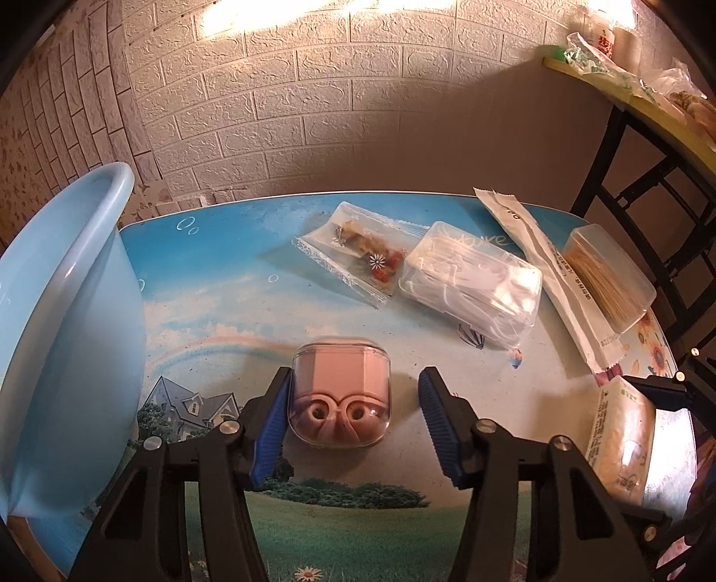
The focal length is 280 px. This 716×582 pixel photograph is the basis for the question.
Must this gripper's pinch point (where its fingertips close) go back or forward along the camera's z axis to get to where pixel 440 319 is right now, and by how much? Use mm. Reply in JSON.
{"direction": "forward", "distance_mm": 19}

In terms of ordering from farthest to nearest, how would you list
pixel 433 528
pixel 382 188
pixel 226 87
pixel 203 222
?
1. pixel 382 188
2. pixel 226 87
3. pixel 203 222
4. pixel 433 528

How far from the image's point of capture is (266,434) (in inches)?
3.03

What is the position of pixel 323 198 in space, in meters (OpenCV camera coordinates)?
(-0.030, -0.090, 0.225)

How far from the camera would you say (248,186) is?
593 millimetres

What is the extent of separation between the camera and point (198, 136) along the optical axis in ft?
1.527

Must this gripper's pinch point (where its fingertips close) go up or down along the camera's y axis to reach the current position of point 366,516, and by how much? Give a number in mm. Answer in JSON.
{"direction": "down", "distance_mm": 54}

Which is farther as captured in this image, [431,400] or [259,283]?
[259,283]

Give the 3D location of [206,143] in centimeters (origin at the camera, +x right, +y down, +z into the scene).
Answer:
(-34.7, -36.7, 48.5)

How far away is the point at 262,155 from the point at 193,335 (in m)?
0.536

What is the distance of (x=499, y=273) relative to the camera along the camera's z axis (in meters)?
0.144

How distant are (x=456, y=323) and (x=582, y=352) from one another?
0.087 metres

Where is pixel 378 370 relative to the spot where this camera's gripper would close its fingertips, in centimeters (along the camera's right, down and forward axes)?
(0.8, -0.8, -2.6)

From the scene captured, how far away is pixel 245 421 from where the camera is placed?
0.257 feet

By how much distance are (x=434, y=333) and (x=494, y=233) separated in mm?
116

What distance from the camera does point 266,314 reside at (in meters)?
0.152

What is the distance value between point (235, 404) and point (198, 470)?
2.38 inches

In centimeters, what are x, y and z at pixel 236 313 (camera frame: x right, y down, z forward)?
(-7.2, 0.6, 15.3)

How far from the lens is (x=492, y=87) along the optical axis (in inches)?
14.94

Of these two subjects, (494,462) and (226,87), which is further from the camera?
(226,87)

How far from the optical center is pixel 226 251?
186 millimetres

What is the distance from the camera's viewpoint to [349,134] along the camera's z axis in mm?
500

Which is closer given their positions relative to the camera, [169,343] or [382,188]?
[169,343]

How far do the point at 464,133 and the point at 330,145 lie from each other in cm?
29.3

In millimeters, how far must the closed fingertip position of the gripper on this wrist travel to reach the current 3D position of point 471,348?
63

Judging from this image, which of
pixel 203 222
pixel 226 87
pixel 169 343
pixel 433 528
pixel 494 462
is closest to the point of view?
pixel 494 462

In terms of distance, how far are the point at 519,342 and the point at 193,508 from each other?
0.190 meters
